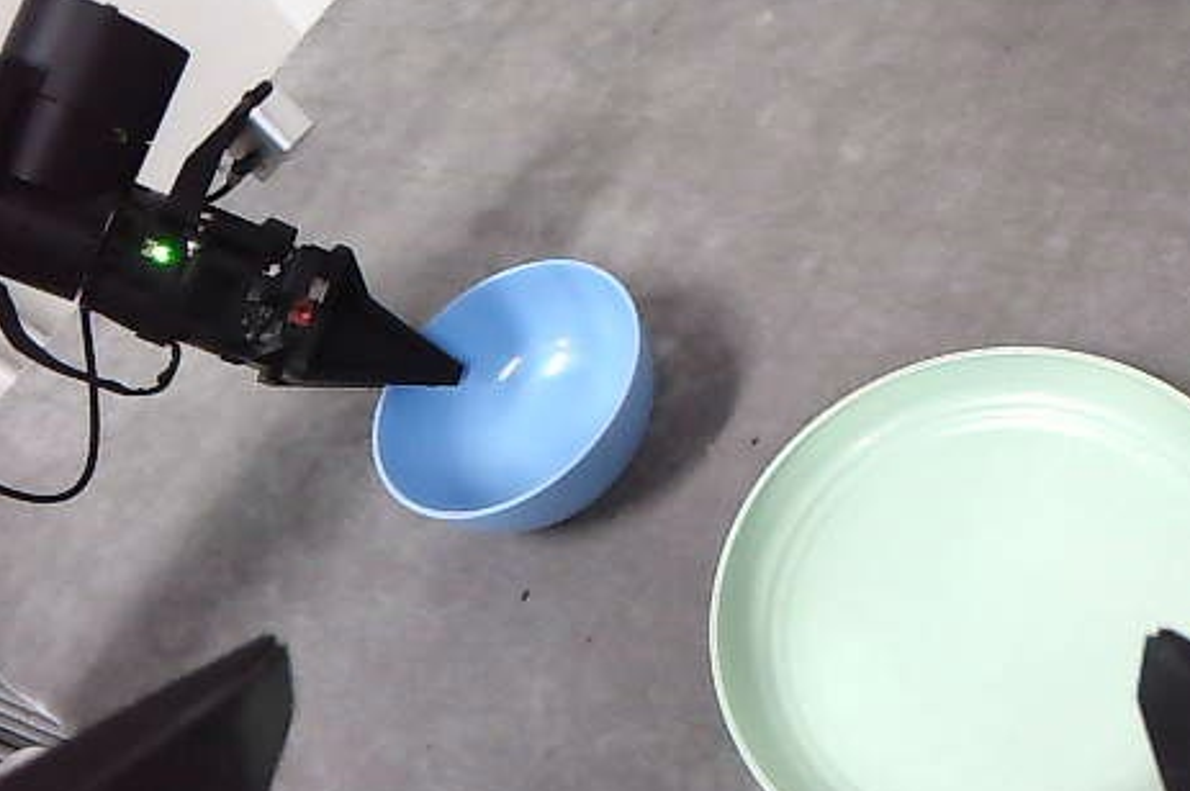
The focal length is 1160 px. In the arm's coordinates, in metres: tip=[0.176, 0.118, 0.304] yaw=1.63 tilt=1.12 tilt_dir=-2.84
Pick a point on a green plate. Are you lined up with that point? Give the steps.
Green plate: at (959, 556)
Spot straight below the gripper: below the image
Gap right in the image: about -0.029 m
Gap up in the image: about 0.170 m
Image right, in the arm's axes = (cos(yaw), sin(yaw)) = (cos(1.63), sin(1.63)) = (-0.059, 0.998)
Image up, in the arm's axes = (-sin(yaw), cos(yaw)) = (-0.998, -0.059)
Move = gap right * image right + gap up * image up = -0.029 * (-0.059, 0.998) + 0.170 * (-0.998, -0.059) = (-0.168, -0.039) m
Goal = tip + move = (0.176, 0.118) + (-0.168, -0.039) = (0.008, 0.079) m
Distance to move = sqrt((-0.168)^2 + (-0.039)^2) = 0.172 m
Lined up (within 0.02 m)? 0.172 >= 0.02, so no
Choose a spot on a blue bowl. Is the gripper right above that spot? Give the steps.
Blue bowl: at (515, 448)
Spot straight below the gripper: below the image
Gap right in the image: about -0.224 m
Gap up in the image: about 0.268 m
Image right, in the arm's axes = (cos(yaw), sin(yaw)) = (cos(1.63), sin(1.63)) = (-0.059, 0.998)
Image up, in the arm's axes = (-sin(yaw), cos(yaw)) = (-0.998, -0.059)
Move = gap right * image right + gap up * image up = -0.224 * (-0.059, 0.998) + 0.268 * (-0.998, -0.059) = (-0.254, -0.239) m
Goal = tip + move = (0.176, 0.118) + (-0.254, -0.239) = (-0.078, -0.121) m
Distance to move = sqrt((-0.254)^2 + (-0.239)^2) = 0.349 m
Lined up (within 0.02 m)? 0.349 >= 0.02, so no
